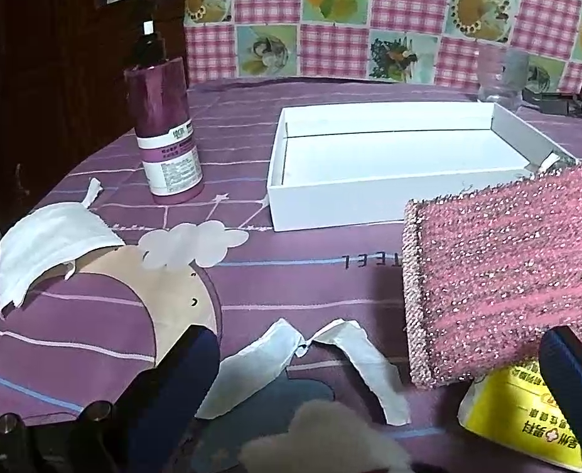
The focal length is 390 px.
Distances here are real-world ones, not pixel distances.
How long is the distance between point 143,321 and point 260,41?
57.9cm

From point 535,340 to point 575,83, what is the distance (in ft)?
2.28

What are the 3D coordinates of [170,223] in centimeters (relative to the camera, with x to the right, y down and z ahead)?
(-10.7, -1.0, 32.8)

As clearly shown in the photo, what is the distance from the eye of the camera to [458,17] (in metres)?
0.52

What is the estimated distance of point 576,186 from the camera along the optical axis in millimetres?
120

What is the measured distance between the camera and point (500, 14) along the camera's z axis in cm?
49.1

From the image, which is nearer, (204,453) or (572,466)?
(572,466)

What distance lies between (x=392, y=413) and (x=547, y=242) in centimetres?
9.3

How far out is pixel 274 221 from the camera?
293 millimetres

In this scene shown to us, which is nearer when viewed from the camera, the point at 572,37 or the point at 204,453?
the point at 204,453

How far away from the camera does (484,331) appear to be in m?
0.12

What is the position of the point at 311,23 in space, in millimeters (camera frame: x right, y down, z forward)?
(20, -370, 601)

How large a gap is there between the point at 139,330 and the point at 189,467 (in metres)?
0.10

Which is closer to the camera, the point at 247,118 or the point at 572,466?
the point at 572,466

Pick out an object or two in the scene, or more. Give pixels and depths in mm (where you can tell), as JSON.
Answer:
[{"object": "purple tablecloth", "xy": [275, 298], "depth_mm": 239}, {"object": "white box", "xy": [395, 207]}]

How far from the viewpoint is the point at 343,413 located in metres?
0.14

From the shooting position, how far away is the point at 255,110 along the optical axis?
1.866ft

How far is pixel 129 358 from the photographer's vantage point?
0.21 m
